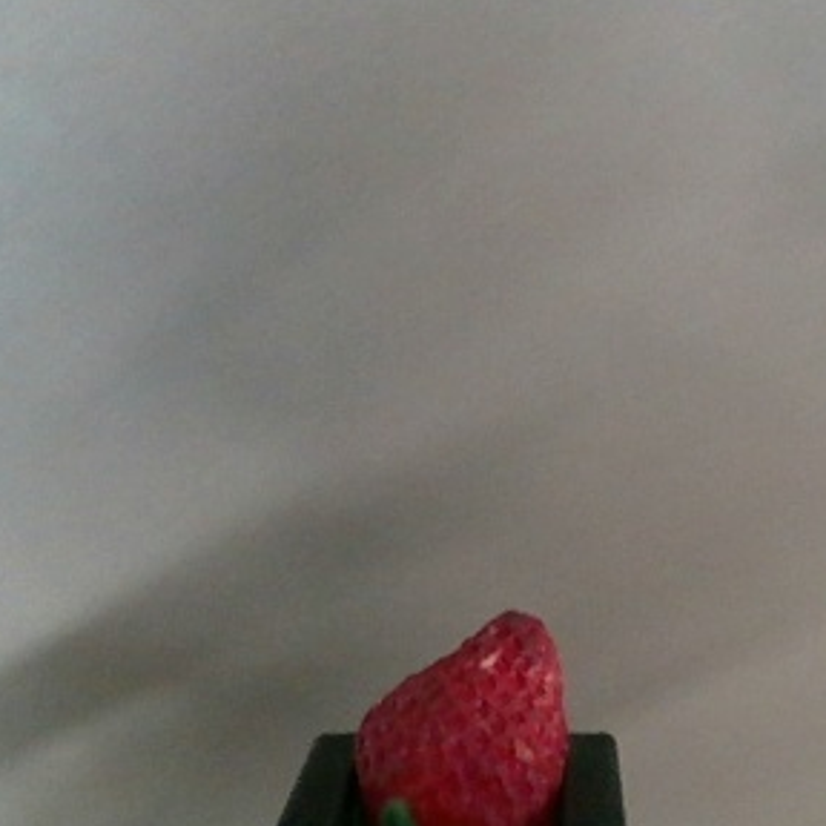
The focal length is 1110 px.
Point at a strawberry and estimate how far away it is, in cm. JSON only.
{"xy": [463, 749], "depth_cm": 14.6}
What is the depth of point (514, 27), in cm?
24.5
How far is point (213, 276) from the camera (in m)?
0.273
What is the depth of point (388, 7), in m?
0.242
